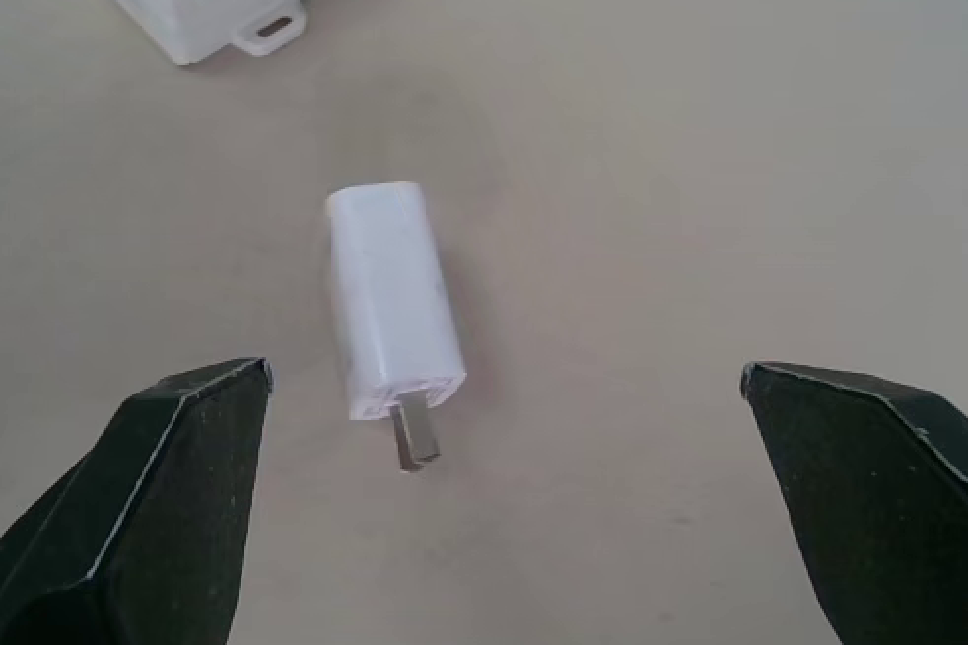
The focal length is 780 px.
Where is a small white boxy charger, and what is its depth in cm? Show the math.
Location: (399, 338)
Opposite edges: (378, 185), (418, 469)
Apparent size = √((418 − 378)² + (469 − 185)²) = 287 px
Real size ≈ 6.4 cm
Depth = focal length × real size / apparent size = 780 × 6.4 / 287 = 17.4 cm
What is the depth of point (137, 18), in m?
0.201
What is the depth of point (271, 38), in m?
0.208
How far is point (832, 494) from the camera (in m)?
0.082
